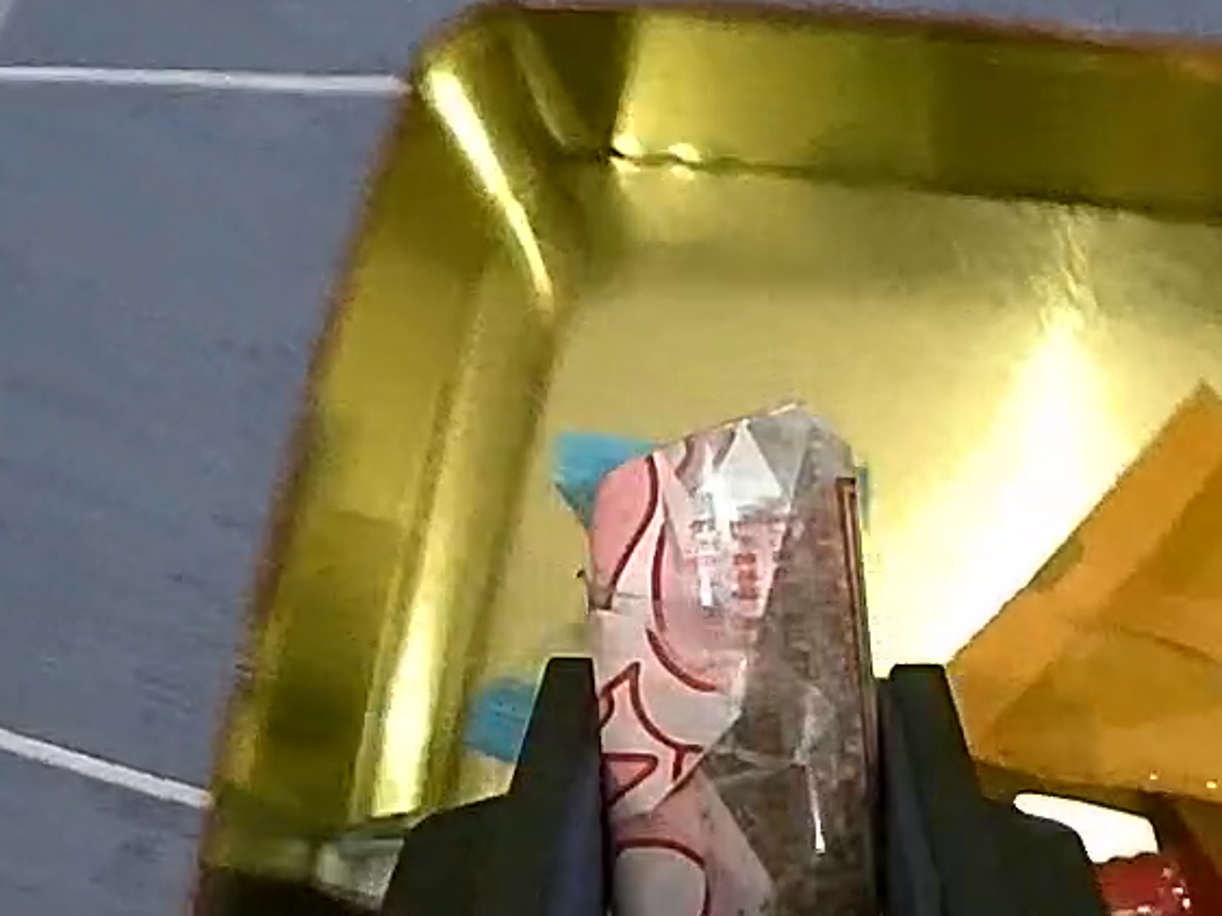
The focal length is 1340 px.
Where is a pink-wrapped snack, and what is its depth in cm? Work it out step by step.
Pixel: (726, 548)
Edges: (599, 730), (870, 709)
Size in pixels = sqrt((870 - 599)^2 + (730 - 709)^2) = 272 px
True size: about 2.2 cm
Distance from the camera = focal length * true size / size in pixels = 1340 * 2.2 / 272 = 10.8 cm
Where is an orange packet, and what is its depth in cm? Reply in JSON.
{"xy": [1194, 645], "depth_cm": 15.4}
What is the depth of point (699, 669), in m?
0.105
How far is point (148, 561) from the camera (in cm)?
20.1
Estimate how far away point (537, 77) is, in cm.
18.6
